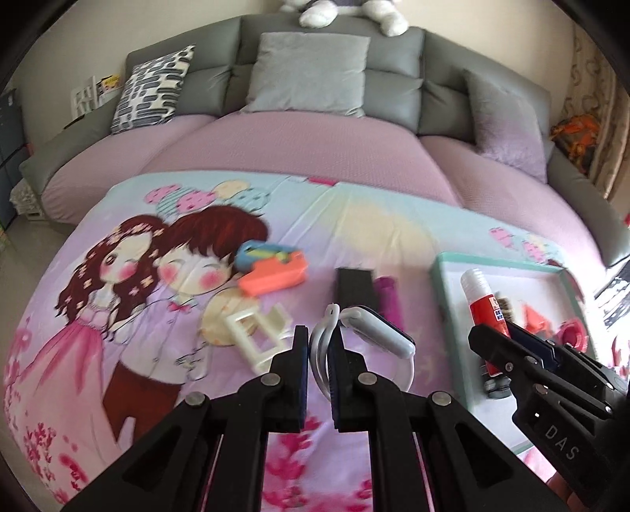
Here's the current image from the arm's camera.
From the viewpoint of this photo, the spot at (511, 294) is 24.5 centimeters away.
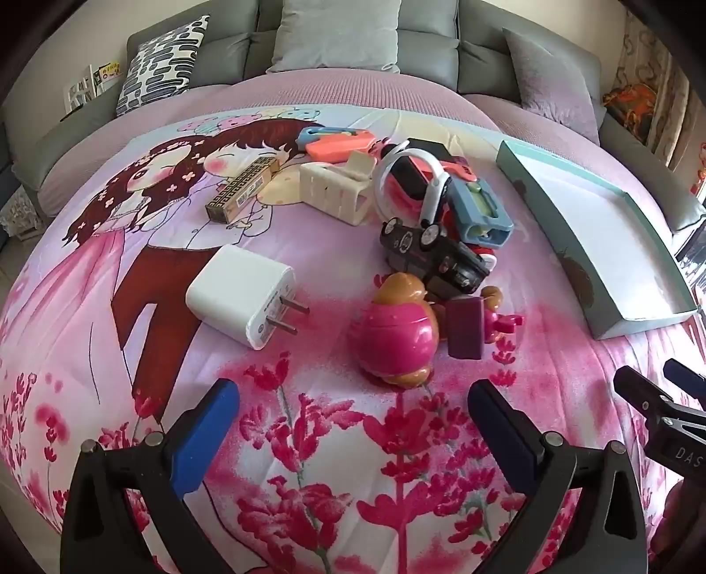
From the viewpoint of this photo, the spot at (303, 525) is 7.8 centimeters away.
